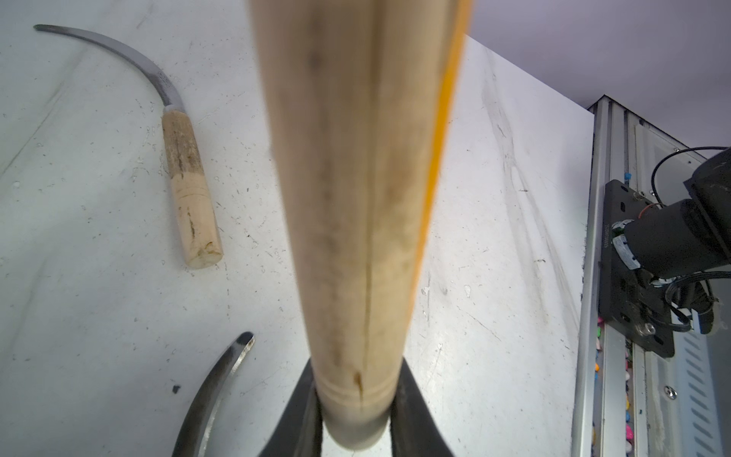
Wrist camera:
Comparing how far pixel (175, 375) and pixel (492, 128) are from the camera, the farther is pixel (492, 128).
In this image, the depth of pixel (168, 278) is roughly 18cm.
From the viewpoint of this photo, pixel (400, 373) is 8cm away.
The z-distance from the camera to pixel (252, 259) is 20cm.
